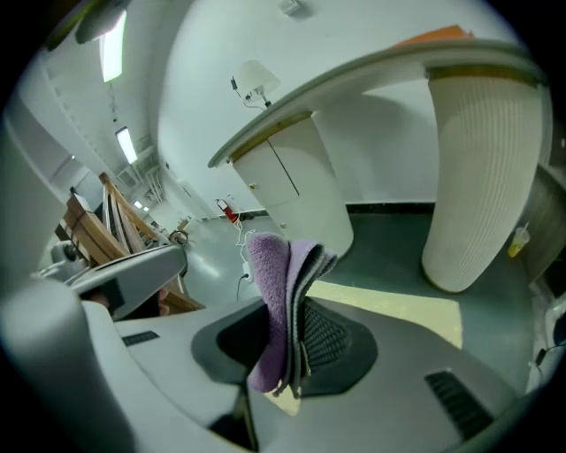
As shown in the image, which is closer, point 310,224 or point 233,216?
point 310,224

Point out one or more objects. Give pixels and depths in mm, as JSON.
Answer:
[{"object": "cloth", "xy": [279, 302], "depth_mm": 89}]

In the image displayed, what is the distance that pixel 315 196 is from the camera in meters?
0.500

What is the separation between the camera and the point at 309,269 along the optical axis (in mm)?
93

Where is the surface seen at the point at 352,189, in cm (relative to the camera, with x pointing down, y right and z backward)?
(-27.0, 45.5, -81.6)

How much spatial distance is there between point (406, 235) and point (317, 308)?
0.857 meters

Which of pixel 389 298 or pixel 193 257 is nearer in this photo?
pixel 389 298

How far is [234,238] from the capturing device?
171.8 centimetres

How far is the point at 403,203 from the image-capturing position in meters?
0.660

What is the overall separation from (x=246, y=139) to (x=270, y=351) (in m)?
0.419

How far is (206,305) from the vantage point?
103.6cm

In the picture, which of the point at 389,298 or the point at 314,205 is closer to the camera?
the point at 389,298

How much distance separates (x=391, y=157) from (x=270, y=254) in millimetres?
819

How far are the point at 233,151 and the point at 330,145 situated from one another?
584 millimetres

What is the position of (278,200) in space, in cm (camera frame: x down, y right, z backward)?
(-11.5, -2.3, -50.6)

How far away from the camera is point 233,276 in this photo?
115.1cm

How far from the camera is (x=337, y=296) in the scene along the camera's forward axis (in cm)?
21.7

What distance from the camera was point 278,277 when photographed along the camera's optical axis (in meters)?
0.095
